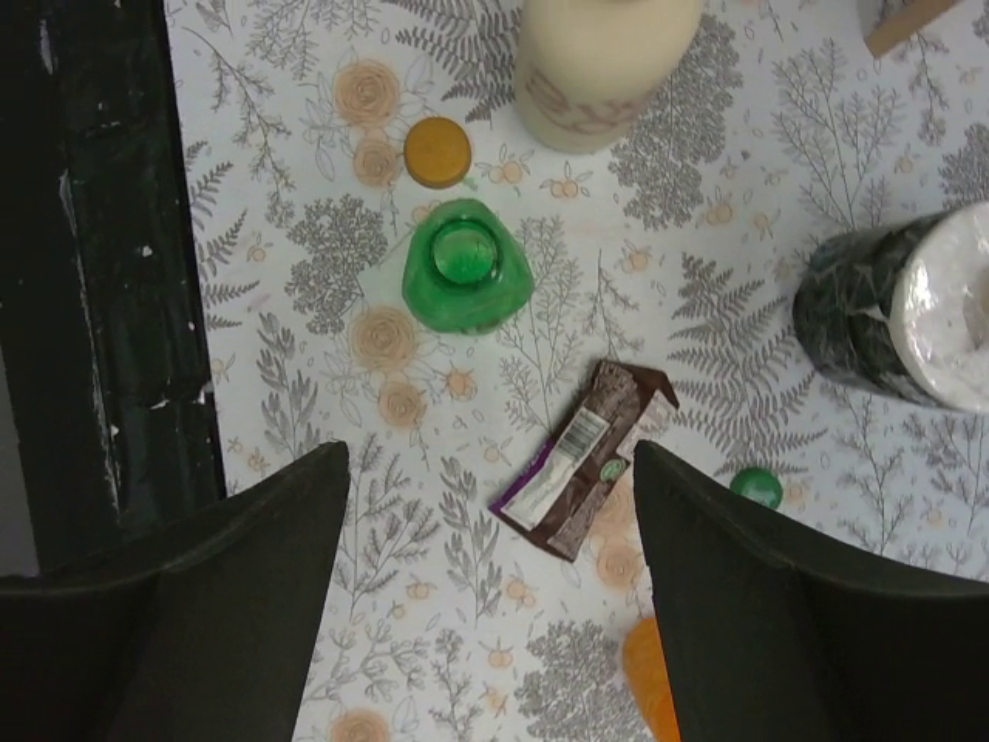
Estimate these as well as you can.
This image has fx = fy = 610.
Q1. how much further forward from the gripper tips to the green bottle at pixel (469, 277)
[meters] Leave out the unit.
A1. 0.09

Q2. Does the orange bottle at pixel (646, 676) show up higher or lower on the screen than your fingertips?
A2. Lower

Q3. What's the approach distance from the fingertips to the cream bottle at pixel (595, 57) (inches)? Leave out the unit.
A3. 7

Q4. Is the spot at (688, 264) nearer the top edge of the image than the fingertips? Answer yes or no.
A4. Yes

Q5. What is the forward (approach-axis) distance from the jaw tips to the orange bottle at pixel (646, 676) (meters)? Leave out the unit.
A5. 0.01

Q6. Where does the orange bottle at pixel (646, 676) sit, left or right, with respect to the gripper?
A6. right

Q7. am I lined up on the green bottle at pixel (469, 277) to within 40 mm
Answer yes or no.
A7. Yes

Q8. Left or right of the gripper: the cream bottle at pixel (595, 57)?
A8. right

